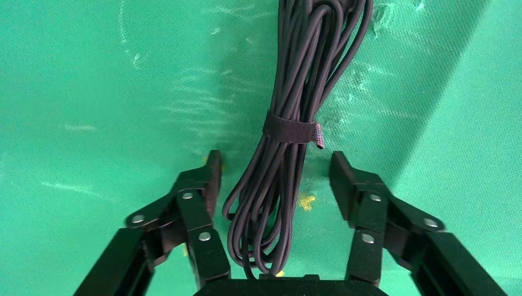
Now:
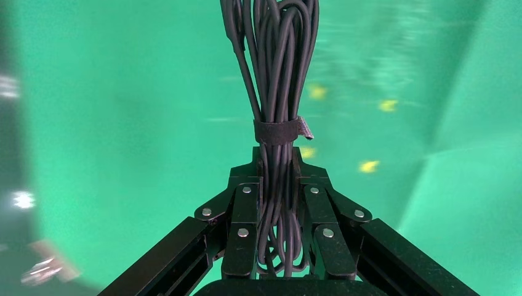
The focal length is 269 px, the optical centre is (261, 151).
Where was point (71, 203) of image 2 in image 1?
out of view
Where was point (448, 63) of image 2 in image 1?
[379, 160]
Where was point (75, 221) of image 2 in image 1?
out of view
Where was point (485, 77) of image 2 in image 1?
[420, 184]
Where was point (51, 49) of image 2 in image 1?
out of view
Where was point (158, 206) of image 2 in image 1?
out of view
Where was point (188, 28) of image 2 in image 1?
out of view
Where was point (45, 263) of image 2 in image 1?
out of view
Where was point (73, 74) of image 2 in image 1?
out of view
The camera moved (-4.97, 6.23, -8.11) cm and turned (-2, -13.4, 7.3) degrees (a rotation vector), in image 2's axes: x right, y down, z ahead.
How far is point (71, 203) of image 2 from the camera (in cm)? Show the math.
Match in image 1: out of view, so can't triangulate
Depth ≈ 36.2 cm
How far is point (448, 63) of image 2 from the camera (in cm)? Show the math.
Match in image 1: (379, 160)
Lens distortion: small
Without the rotation = (379, 160) rotated by (2, 13.4, -7.3) degrees = (464, 130)
Disparity in y = 130 - 63 = 67 px
Pixels from centre = 130 - 151 = -21 px
Depth = (focal length · move down - pixels from centre · move ahead) / disparity = (269 · 6.23 - (-21) · (-8.11)) / 67 = (1675.87 - 170.31) / 67 = 1505.56 / 67 = 22.5 cm
